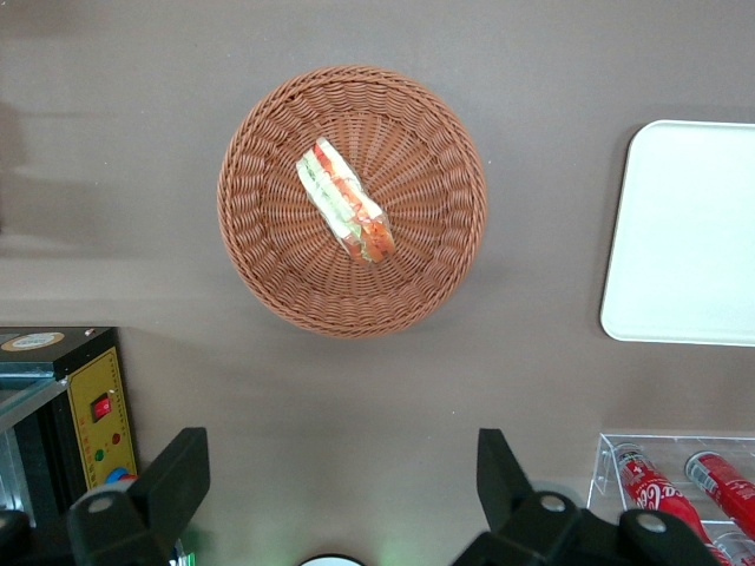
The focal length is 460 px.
### Someone facing the camera is told to glance toward the round reddish-brown wicker basket seen at (261,236). With 12 o'clock straight ahead, should they glance nearer 9 o'clock or 3 o'clock?
3 o'clock

### If this photo were flipped left-to-right, on which side would the round reddish-brown wicker basket seen at (261,236) appear, left or right?
right

